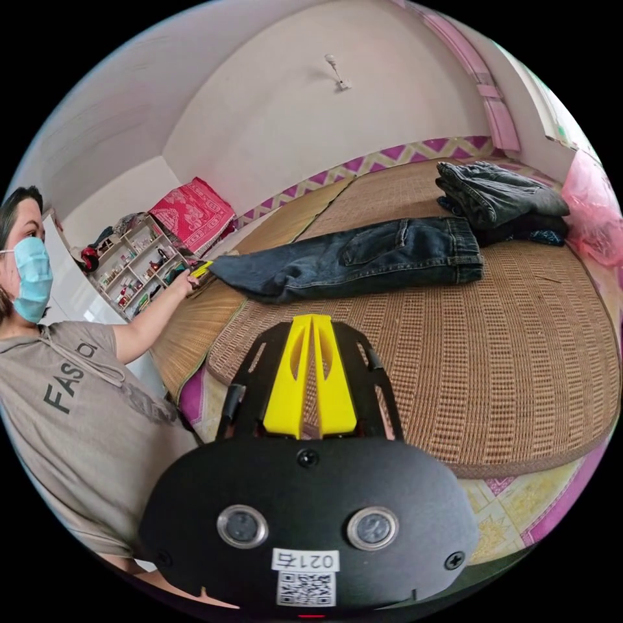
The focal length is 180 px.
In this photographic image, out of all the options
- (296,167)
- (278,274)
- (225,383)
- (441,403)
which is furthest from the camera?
(296,167)

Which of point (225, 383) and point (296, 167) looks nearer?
point (225, 383)

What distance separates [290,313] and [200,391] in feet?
0.933

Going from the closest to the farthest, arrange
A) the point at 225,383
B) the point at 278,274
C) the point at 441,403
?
1. the point at 441,403
2. the point at 225,383
3. the point at 278,274

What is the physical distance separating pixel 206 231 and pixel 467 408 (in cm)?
270.6

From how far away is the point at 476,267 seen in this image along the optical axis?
0.207 meters

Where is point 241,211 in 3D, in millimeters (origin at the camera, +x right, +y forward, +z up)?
(-967, 2153, 1418)

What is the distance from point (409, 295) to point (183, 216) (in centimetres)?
265.7

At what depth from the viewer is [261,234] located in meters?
1.145

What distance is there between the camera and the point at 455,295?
0.775ft

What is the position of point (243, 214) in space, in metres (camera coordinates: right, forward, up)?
(-0.938, 2.168, 1.370)

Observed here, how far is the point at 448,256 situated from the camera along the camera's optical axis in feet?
0.767

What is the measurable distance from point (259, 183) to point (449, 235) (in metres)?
2.228

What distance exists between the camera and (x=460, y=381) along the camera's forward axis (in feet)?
0.546

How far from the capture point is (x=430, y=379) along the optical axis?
18.8 cm

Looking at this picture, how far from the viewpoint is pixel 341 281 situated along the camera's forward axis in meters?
0.348

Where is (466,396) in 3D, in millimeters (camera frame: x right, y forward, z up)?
(173, 152, -90)

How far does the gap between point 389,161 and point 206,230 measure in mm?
2218

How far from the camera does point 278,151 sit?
139.5 cm

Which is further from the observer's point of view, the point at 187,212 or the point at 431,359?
the point at 187,212

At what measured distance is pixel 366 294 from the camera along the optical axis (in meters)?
0.334

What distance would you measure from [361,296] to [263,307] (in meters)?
0.261

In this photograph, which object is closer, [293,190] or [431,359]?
[431,359]
